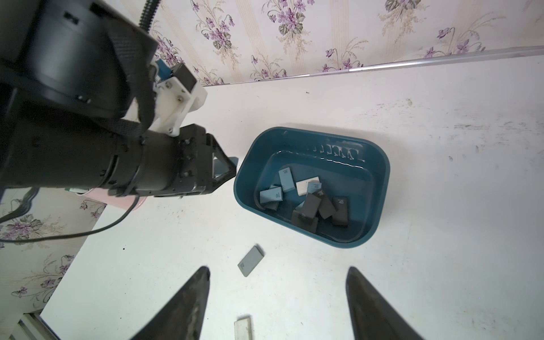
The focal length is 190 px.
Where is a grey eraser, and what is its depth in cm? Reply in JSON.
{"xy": [252, 259], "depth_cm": 34.3}
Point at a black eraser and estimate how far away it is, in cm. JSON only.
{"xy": [312, 201], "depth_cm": 31.9}
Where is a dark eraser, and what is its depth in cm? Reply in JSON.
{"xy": [327, 210], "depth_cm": 31.9}
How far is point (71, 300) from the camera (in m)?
0.451
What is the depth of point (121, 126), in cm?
13.7
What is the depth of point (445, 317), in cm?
23.8
